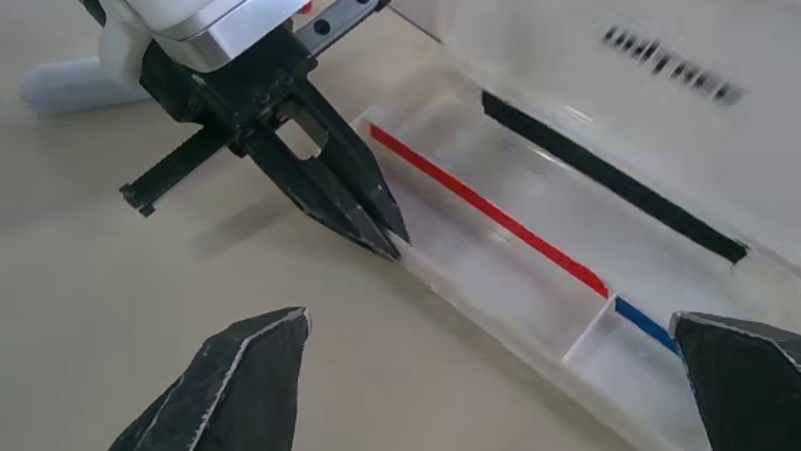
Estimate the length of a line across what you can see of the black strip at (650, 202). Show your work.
Actual size ≈ 14.1 cm
Endpoints: (482, 100), (741, 257)
Size in the image = √((741 − 482)² + (257 − 100)²) = 303 px
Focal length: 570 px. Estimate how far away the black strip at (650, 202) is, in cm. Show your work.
Distance = focal length × actual size / size in the image = 570 × 14.1 / 303 = 26.5 cm
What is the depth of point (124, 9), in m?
0.150
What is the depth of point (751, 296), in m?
0.239
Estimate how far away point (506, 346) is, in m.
0.219
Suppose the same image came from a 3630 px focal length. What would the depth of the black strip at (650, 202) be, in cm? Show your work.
Distance = focal length × actual size / size in the image = 3630 × 14.1 / 303 = 168.9 cm
